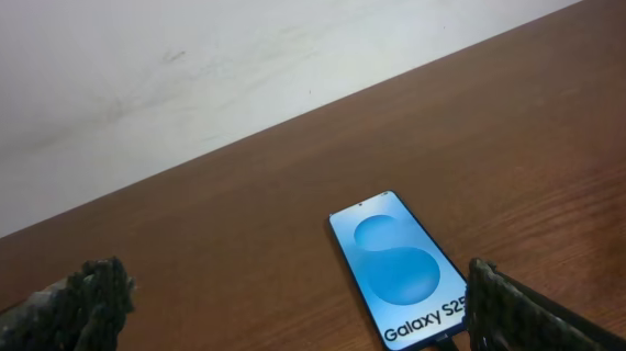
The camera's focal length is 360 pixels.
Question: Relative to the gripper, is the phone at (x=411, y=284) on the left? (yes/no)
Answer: no

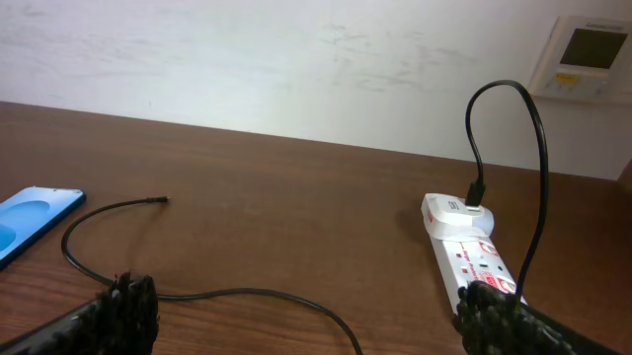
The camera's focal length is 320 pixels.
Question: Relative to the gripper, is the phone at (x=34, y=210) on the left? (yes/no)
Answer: yes

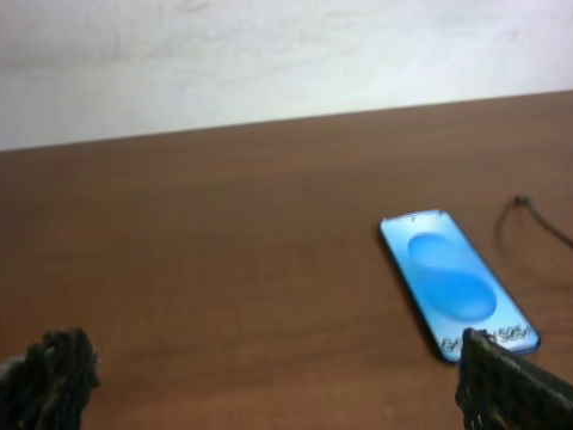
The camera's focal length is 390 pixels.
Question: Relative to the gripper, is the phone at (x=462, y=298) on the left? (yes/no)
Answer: no

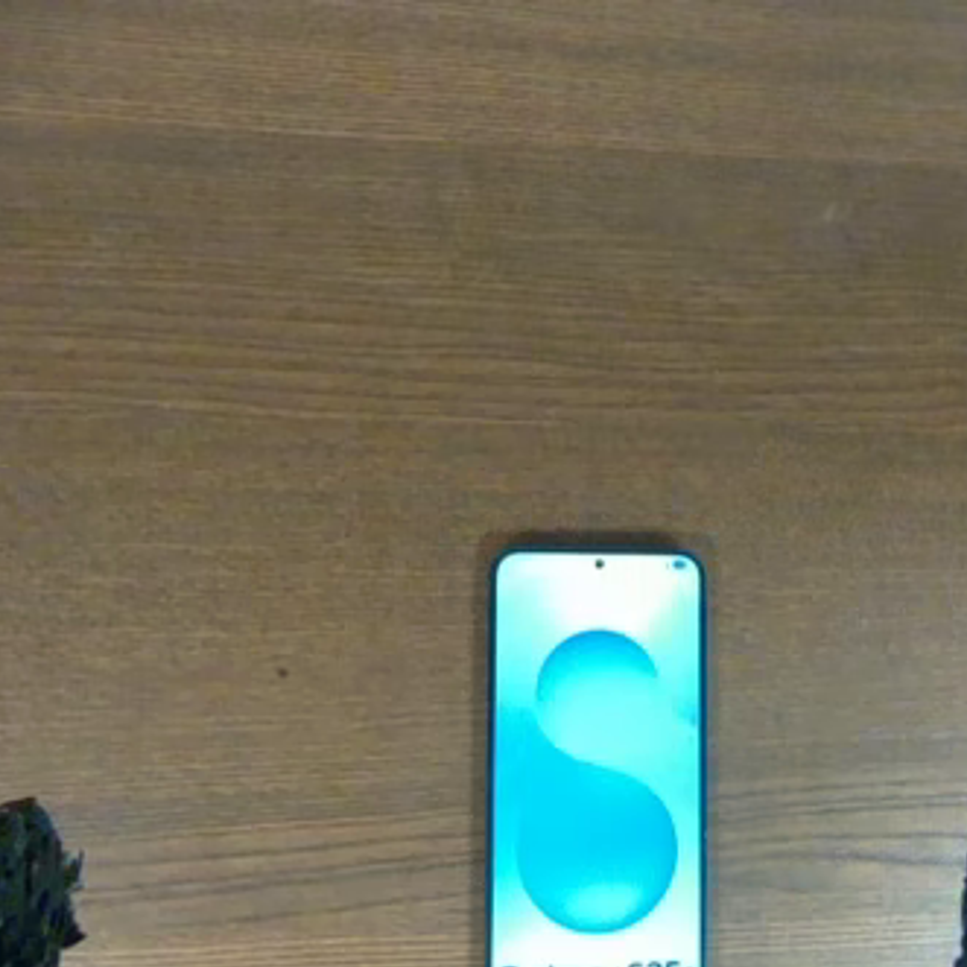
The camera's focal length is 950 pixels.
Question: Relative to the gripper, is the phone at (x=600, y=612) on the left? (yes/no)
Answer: no

